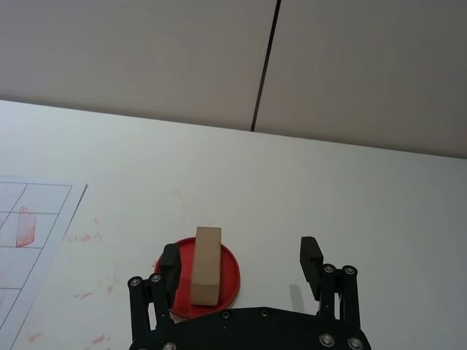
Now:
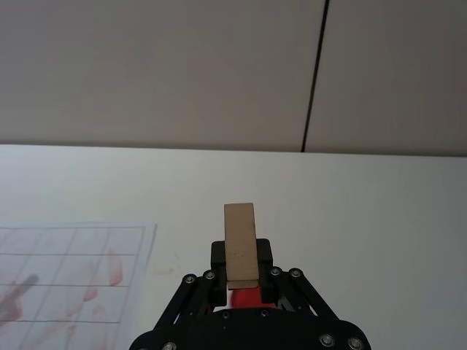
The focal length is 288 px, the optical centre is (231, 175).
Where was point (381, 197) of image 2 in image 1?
[324, 179]
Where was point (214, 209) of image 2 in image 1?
[153, 176]
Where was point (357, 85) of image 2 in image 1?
[310, 65]
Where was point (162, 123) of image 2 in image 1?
[106, 83]
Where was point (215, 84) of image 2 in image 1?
[168, 45]
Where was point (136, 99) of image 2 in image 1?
[77, 50]
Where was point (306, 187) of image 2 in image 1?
[253, 164]
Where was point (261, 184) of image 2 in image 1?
[207, 156]
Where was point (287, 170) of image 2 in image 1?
[234, 147]
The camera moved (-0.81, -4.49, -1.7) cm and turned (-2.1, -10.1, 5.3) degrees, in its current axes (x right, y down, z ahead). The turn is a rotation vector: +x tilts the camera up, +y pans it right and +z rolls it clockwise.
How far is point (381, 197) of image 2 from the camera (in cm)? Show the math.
Match in image 1: (324, 179)
Lens distortion: small
Without the rotation = (324, 179) rotated by (2.1, 10.1, -5.3) degrees = (384, 157)
Shift in y = 157 - 197 = -40 px
Pixels from centre = 157 - 175 = -18 px
Depth = (focal length * move down - pixels from centre * move ahead) / shift = (288 * (-4.49) - (-18) * (-1.7)) / (-40) = (-1293.12 - 30.6) / (-40) = -1323.72 / (-40) = 33.1 cm
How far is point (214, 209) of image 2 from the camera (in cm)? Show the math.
Match in image 1: (153, 176)
Lens distortion: small
Without the rotation = (153, 176) rotated by (2.1, 10.1, -5.3) degrees = (205, 170)
Shift in y = 170 - 209 = -39 px
Pixels from centre = 170 - 175 = -5 px
Depth = (focal length * move down - pixels from centre * move ahead) / shift = (288 * (-4.49) - (-5) * (-1.7)) / (-39) = (-1293.12 - 8.5) / (-39) = -1301.62 / (-39) = 33.4 cm
